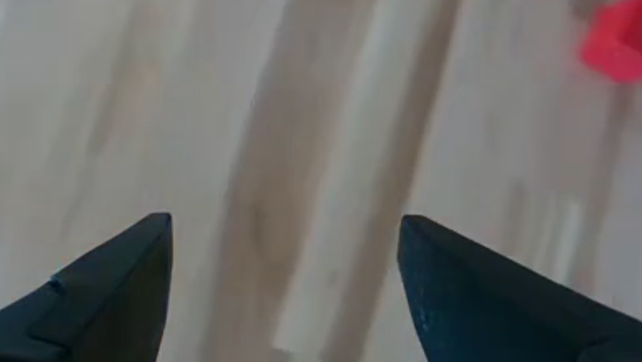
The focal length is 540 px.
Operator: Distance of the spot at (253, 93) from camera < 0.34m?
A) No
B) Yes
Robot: B
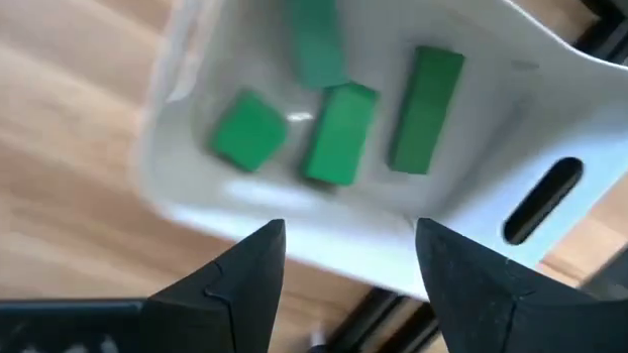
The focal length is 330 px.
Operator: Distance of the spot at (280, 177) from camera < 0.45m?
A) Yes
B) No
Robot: A
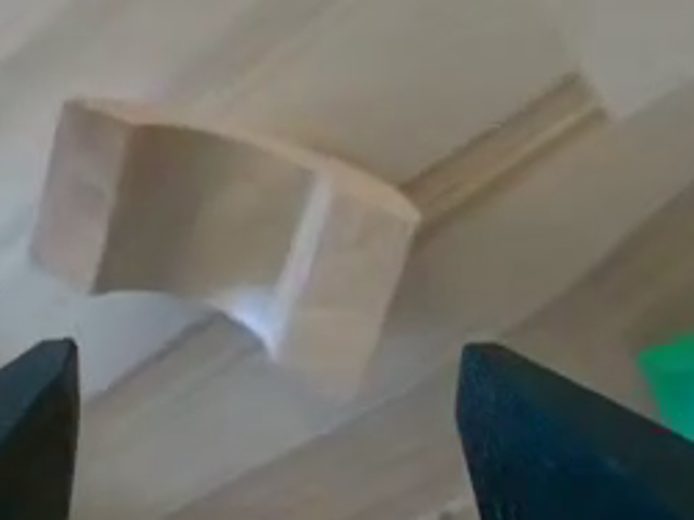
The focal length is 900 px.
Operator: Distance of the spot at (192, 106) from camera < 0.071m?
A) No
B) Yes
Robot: A
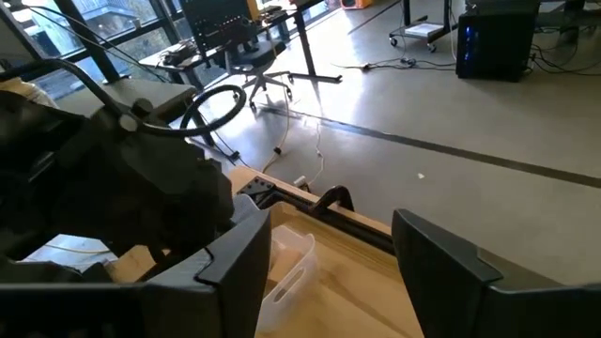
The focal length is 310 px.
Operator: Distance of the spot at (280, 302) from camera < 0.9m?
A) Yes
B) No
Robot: A
